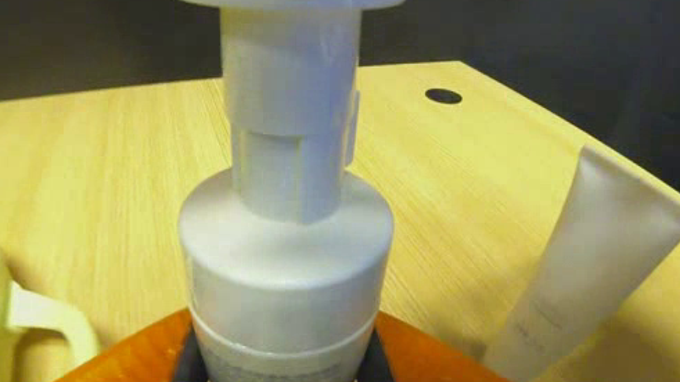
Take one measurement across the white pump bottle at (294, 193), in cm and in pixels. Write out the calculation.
True span ≈ 4.3 cm
Endpoints: (191, 193), (377, 193)
Apparent span = 377 - 191 = 186 px
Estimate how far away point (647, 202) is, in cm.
11.5
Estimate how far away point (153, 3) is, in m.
0.565
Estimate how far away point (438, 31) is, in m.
0.699
